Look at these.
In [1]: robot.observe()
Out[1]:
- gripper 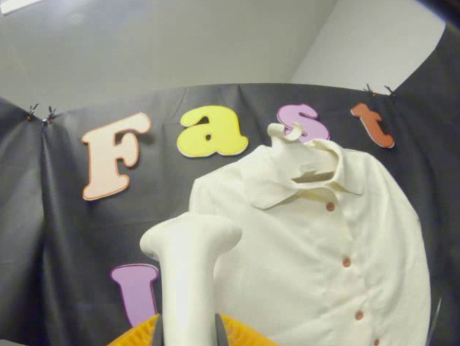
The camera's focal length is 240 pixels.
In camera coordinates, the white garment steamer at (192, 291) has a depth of 11.9 centimetres.
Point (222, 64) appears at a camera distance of 212.0 centimetres.
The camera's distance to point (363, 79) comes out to 141.2 centimetres.
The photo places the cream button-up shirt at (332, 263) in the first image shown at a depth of 29.9 centimetres.
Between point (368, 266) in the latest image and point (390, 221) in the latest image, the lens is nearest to point (368, 266) in the latest image.
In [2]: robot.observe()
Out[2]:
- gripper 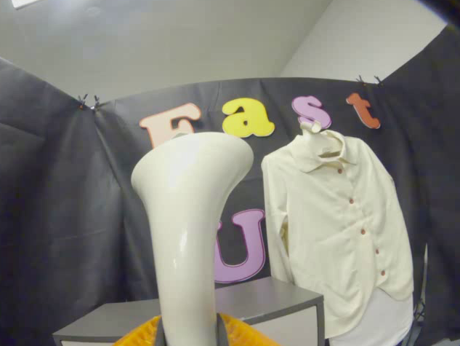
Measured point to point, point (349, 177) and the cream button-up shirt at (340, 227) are 17.2 centimetres apart.
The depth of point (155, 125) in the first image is 81.8 centimetres.
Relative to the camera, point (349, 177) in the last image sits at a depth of 63.8 centimetres.
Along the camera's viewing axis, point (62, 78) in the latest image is 169.1 centimetres out.
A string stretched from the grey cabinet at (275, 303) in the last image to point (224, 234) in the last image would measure 49.0 centimetres.
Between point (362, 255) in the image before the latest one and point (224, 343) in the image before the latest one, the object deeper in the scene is point (362, 255) in the image before the latest one.
